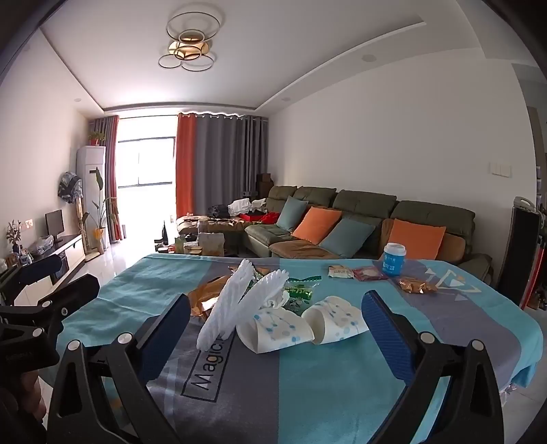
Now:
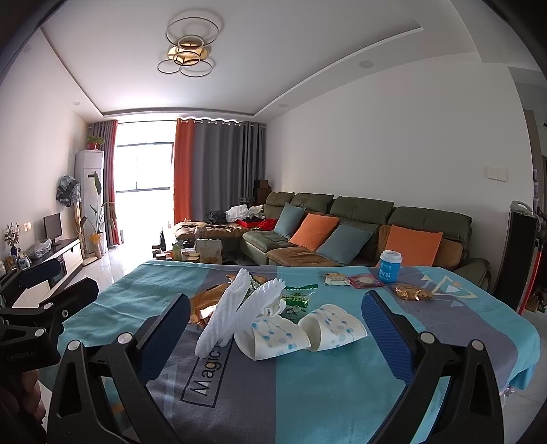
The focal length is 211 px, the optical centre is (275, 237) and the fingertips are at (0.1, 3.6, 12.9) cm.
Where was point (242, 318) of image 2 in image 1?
[244, 310]
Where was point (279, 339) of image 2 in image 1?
[283, 332]
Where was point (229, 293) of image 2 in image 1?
[231, 284]
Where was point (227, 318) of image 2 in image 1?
[229, 310]
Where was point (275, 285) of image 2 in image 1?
[278, 276]
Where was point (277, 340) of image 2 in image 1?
[281, 332]
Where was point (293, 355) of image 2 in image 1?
[297, 348]
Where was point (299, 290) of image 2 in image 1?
[302, 282]
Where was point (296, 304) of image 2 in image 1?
[300, 296]
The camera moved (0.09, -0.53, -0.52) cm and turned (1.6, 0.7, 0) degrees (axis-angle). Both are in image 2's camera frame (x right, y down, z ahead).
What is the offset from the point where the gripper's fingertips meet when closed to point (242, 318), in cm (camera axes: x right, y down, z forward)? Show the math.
In image 1: (244, 310)
Lens distortion: small
With the camera's turn undone = (244, 310) rotated by (-1.6, -0.7, 0) degrees = (241, 317)
Disparity in x = 241 - 242 = -1 px, too small to triangulate
Depth by eye ~ 24.1 cm
Right of the camera ~ -4.0 cm
Down from the camera ~ 9.9 cm
Offset = (right, down, depth) - fingertips = (-4.0, 9.9, 24.1) - (0.1, 3.6, 12.9) = (-4.1, 6.3, 11.2) cm
Would the fingertips close on that exact spot? no
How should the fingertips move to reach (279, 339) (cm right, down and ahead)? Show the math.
In image 1: (283, 332)
Lens distortion: small
With the camera's turn undone = (283, 332) rotated by (-1.6, -0.7, 0) degrees = (281, 339)
Disparity in x = 281 - 279 = 2 px, too small to triangulate
Depth by eye ~ 23.5 cm
Right of the camera ~ 0.5 cm
Down from the camera ~ 12.4 cm
Offset = (right, down, depth) - fingertips = (0.5, 12.4, 23.5) - (0.1, 3.6, 12.9) = (0.4, 8.8, 10.6) cm
Would the fingertips close on that exact spot? no
